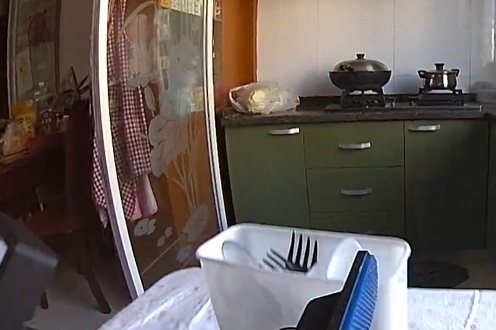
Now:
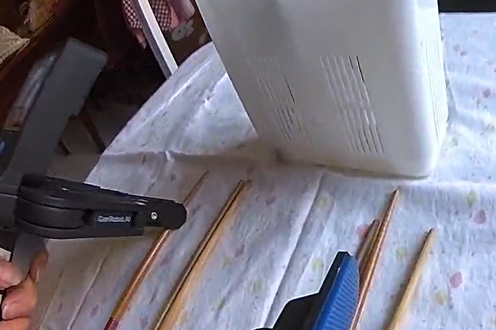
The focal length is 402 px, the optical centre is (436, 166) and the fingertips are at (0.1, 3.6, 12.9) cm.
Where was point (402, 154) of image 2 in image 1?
out of view
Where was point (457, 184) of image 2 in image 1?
out of view
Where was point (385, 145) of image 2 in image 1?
out of view
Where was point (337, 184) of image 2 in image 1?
out of view
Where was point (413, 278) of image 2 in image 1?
out of view
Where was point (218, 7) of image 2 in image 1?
[227, 296]
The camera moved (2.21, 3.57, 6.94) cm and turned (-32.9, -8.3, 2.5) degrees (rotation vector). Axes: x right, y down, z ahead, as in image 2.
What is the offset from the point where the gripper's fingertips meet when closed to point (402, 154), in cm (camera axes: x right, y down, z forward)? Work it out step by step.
In image 1: out of view, so can't triangulate
Estimated depth: about 25.5 cm
Right of the camera = (x - centre x) * depth / focal length = (402 - 436) * 25.5 / 402 = -2.2 cm
Down from the camera = (y - centre y) * depth / focal length = (154 - 166) * 25.5 / 402 = -0.8 cm
From the fingertips = (right, down, depth) - fingertips = (-2.2, -0.8, 25.5) - (0.1, 3.6, 12.9) = (-2.3, -4.4, 12.6) cm
Would the fingertips close on that exact spot? no
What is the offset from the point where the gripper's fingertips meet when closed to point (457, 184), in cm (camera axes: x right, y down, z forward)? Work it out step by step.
In image 1: out of view, so can't triangulate
Estimated depth: about 25.7 cm
Right of the camera = (x - centre x) * depth / focal length = (457 - 436) * 25.7 / 402 = 1.3 cm
Down from the camera = (y - centre y) * depth / focal length = (184 - 166) * 25.7 / 402 = 1.2 cm
From the fingertips = (right, down, depth) - fingertips = (1.3, 1.2, 25.7) - (0.1, 3.6, 12.9) = (1.2, -2.4, 12.8) cm
Would the fingertips close on that exact spot? no
